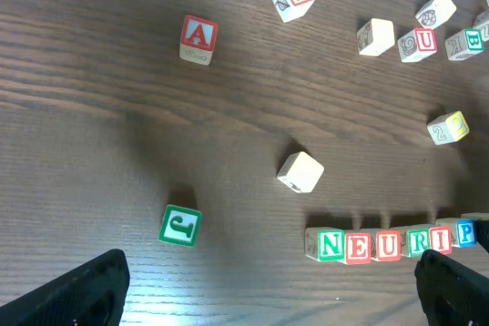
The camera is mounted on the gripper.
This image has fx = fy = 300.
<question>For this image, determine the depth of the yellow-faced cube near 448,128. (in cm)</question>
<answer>Maybe 35.7 centimeters.</answer>
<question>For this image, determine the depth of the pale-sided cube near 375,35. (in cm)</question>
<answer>Maybe 33.4 centimeters.</answer>
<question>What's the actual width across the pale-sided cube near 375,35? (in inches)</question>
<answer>My estimate is 1.6 inches.</answer>
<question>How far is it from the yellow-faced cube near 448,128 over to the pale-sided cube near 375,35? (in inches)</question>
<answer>Around 5.7 inches.</answer>
